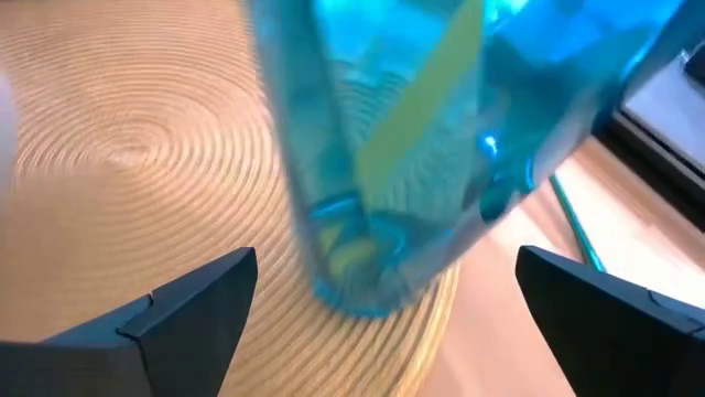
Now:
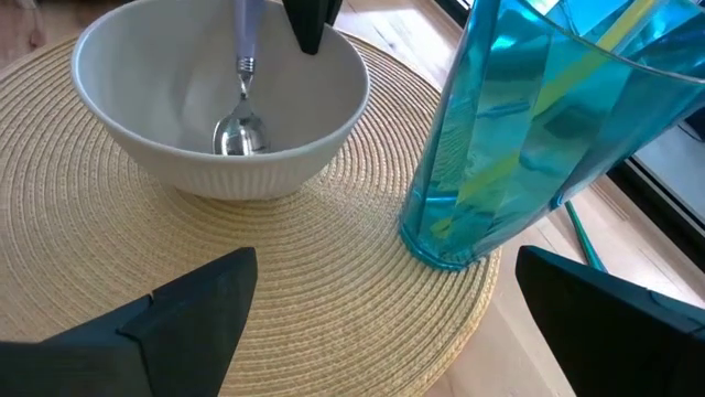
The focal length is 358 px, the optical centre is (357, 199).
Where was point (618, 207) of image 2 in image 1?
[638, 204]
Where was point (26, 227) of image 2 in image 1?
out of view
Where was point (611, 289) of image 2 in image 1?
on the gripper
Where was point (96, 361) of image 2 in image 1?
on the gripper
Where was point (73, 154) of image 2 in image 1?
out of view
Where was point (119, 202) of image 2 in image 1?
out of view
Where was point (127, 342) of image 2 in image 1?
on the gripper
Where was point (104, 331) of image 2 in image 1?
on the gripper
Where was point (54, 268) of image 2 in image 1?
out of view
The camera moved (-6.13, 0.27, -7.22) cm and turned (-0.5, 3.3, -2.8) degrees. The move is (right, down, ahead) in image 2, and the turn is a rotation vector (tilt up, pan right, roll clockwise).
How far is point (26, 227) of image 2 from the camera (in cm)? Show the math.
Match in image 1: out of view, so can't triangulate
Depth: about 19.6 cm
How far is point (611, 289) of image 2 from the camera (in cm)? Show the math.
Match in image 1: it moves with the camera, so can't triangulate
Depth: about 7.5 cm
